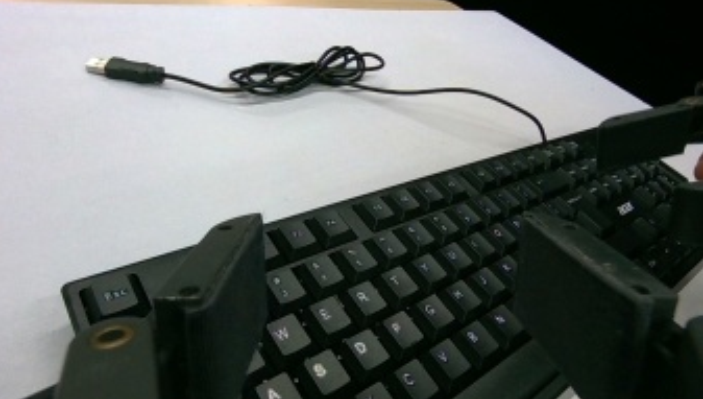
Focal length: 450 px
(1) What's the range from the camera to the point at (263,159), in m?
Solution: The depth is 0.27 metres.
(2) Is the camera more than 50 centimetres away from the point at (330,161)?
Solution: no
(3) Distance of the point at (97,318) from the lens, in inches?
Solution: Around 6 inches.
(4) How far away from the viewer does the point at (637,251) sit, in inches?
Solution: 11 inches from the camera.
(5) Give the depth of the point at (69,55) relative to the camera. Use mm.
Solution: The camera is 299 millimetres from the point at (69,55).
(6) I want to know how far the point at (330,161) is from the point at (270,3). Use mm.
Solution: It's about 274 millimetres.
